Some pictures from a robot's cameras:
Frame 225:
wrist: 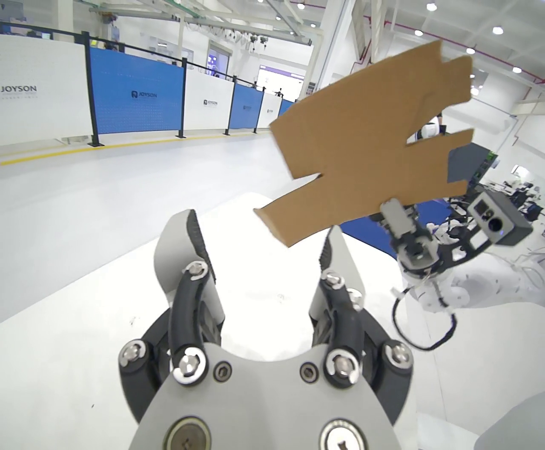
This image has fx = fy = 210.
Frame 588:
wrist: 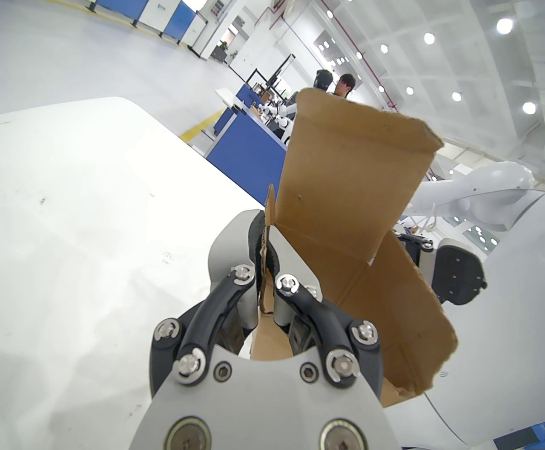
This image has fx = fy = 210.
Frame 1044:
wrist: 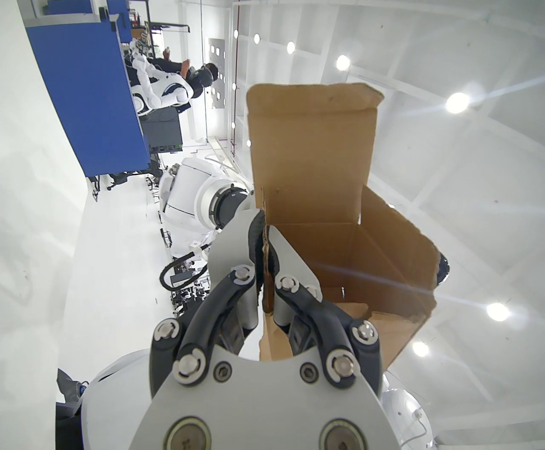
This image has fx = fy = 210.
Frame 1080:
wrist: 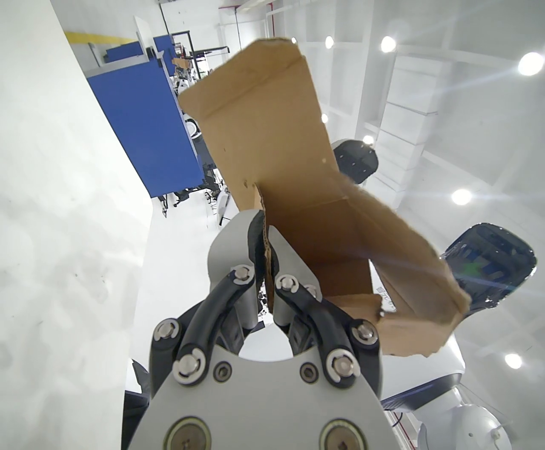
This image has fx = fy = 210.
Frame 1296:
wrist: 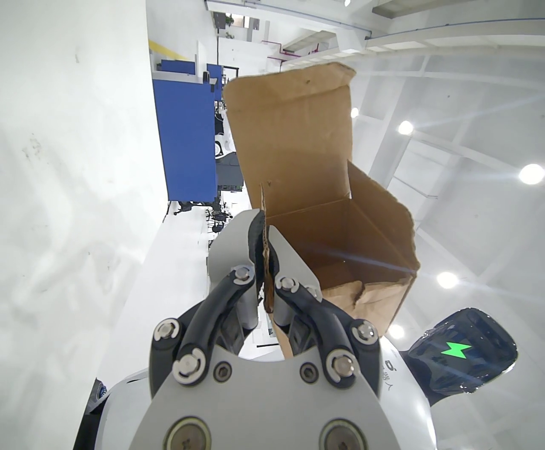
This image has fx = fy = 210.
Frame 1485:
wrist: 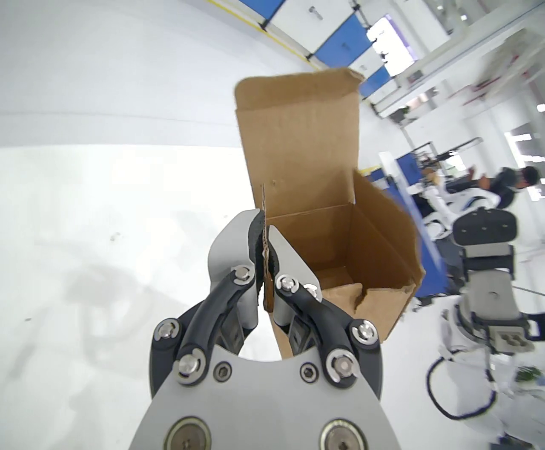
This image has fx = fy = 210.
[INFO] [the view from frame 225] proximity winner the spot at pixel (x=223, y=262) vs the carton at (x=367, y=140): the carton at (x=367, y=140)
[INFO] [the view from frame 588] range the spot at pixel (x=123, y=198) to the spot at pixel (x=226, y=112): 3.2 meters
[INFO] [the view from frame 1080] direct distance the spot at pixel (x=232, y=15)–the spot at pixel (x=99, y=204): 7.4 meters
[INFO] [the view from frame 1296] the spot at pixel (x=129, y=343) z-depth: 2.1 meters
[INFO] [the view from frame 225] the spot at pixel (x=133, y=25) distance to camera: 3.8 meters
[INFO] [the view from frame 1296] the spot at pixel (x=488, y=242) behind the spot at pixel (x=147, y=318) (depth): 0.4 meters
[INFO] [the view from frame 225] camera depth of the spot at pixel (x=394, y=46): 5.3 meters
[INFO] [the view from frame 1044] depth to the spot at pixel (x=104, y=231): 2.6 meters
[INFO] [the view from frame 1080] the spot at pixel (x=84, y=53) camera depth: 1.7 meters
